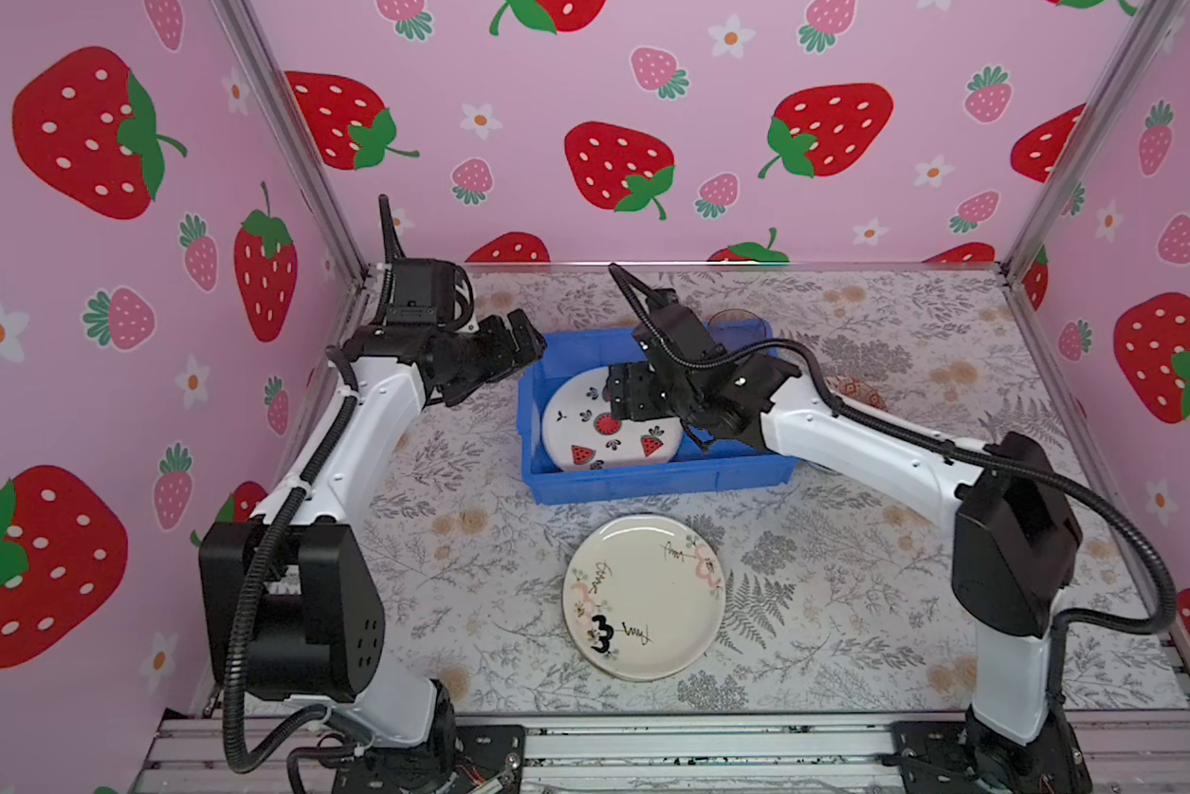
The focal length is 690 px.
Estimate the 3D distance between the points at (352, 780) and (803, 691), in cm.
50.7
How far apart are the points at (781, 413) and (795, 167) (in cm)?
63.8
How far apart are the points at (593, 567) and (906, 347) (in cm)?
62.0
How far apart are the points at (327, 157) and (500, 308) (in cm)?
35.8
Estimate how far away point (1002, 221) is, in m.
1.211
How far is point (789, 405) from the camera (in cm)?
59.8
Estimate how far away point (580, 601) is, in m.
0.849
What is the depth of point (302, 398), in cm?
111.6
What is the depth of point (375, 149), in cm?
108.3
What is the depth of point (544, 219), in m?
1.200
